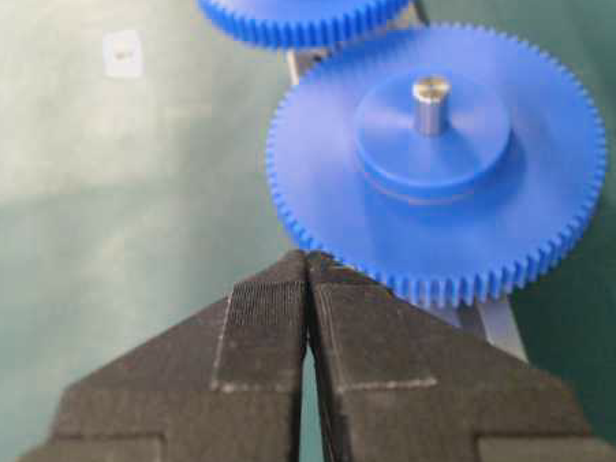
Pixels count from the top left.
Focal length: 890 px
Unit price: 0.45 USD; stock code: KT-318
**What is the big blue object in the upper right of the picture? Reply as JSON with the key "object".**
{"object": "gear"}

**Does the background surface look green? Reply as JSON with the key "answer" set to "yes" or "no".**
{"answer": "yes"}

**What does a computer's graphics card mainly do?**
A graphics card mainly produces the images shown on the screen.

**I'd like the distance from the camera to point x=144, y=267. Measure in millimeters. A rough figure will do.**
361 mm

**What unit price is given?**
The unit price is 0.45 USD.

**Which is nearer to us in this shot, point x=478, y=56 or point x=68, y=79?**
Point x=478, y=56

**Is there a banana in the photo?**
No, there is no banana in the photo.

